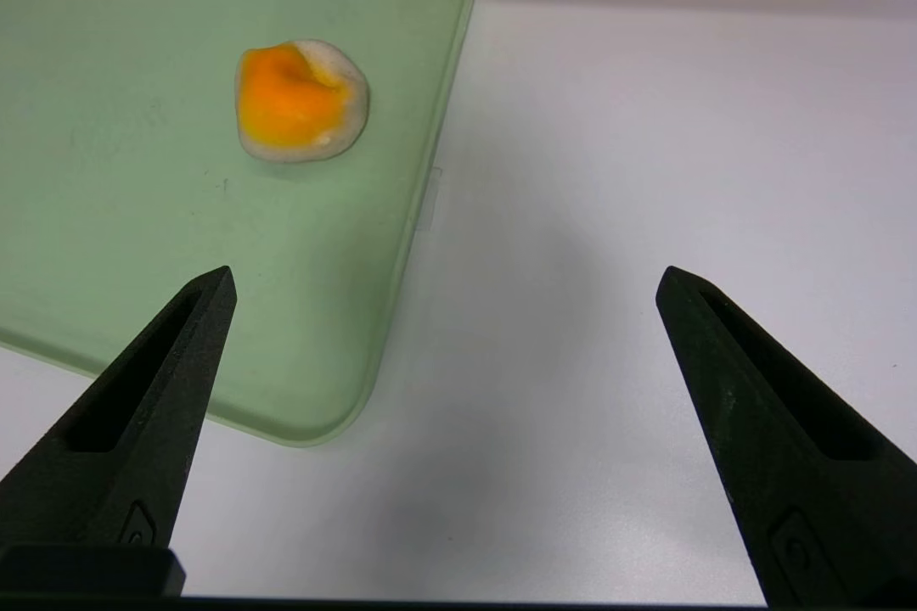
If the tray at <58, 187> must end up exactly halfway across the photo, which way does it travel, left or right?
right
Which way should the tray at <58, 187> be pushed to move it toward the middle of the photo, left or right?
right
